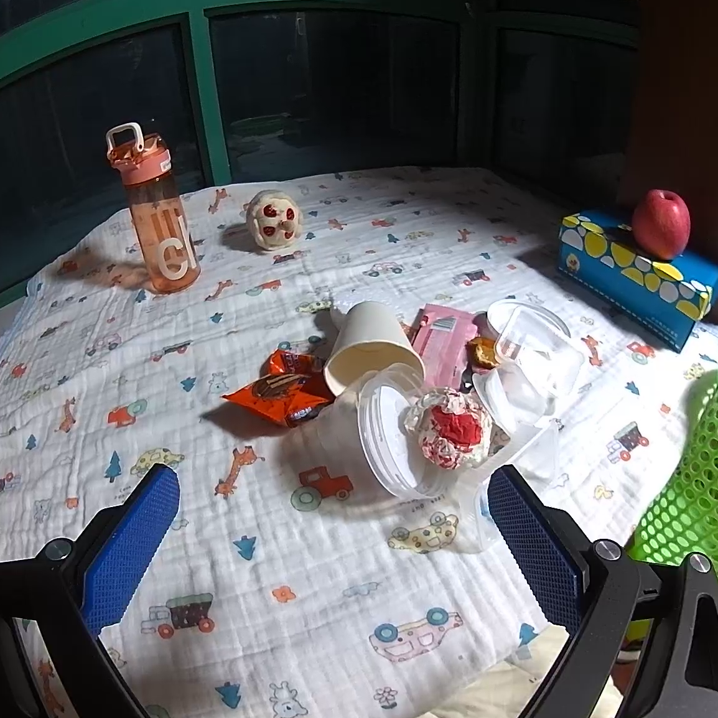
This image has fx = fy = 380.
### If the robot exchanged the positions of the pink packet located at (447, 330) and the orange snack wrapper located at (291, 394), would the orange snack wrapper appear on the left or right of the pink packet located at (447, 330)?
right

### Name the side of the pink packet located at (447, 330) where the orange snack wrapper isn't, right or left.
right

